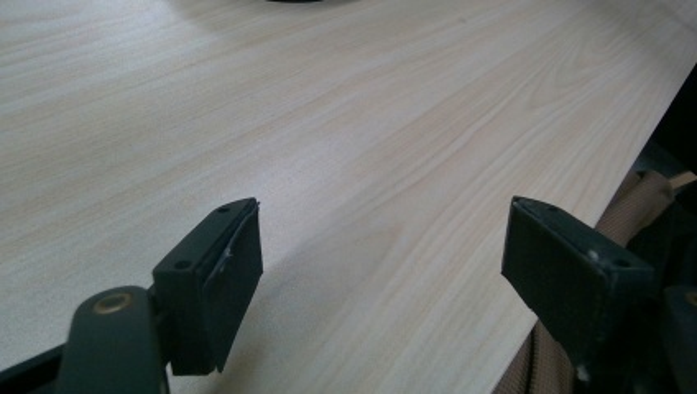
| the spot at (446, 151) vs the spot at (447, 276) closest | The spot at (447, 276) |
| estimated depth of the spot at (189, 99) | 16 cm |
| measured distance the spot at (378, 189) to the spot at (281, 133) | 5 cm |
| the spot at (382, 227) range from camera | 16 cm |
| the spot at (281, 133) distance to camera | 16 cm |
